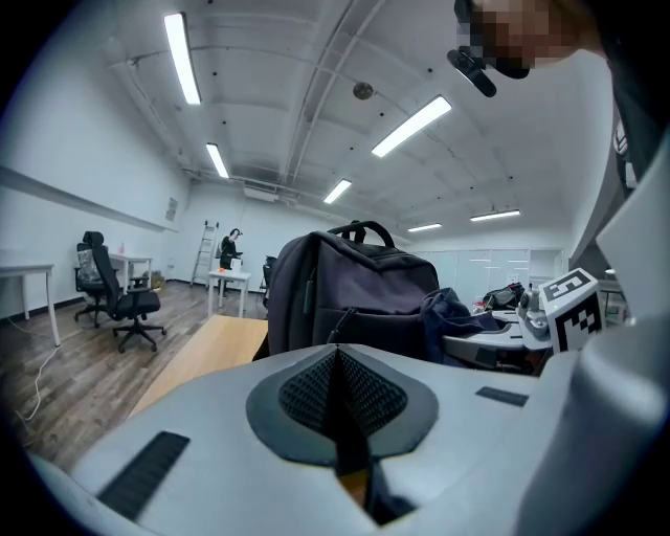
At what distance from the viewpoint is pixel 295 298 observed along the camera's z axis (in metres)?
0.158

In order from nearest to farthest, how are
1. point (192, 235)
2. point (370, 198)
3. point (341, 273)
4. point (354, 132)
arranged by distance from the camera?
point (341, 273) → point (354, 132) → point (192, 235) → point (370, 198)

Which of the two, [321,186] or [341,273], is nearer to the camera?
[341,273]

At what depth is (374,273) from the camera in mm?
257

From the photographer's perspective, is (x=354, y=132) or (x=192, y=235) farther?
(x=192, y=235)

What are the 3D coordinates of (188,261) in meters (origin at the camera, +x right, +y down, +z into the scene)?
(-4.017, -0.176, 3.433)

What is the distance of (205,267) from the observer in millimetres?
3616

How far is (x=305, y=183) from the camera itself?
4300mm

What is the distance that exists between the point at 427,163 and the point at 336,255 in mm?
3950

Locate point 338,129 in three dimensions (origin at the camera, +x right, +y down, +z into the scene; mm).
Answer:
(57, -2516, 2338)

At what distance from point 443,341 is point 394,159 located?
12.663ft

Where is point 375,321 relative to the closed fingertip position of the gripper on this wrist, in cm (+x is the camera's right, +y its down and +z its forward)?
(3.3, 0.3, 4.7)

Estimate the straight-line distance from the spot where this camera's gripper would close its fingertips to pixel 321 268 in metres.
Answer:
0.085

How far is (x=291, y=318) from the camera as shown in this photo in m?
0.152

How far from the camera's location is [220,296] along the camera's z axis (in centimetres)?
266.0

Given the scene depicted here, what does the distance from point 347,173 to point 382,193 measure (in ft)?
4.367

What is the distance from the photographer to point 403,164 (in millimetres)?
3025

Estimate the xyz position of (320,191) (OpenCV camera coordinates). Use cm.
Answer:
(-43.9, -229.8, 446.6)

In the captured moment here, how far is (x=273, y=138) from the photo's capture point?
2.515 metres

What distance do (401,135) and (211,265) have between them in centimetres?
495.4

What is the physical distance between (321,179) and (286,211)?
1.414 meters

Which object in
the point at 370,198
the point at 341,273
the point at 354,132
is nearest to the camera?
the point at 341,273

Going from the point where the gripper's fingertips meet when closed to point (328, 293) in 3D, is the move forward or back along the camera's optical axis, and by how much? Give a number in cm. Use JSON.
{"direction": "forward", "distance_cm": 5.0}

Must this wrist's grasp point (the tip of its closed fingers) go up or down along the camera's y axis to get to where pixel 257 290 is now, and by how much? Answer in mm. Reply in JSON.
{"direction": "down", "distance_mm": 591}

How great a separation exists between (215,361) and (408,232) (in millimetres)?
6642

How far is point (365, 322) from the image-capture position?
0.505 feet
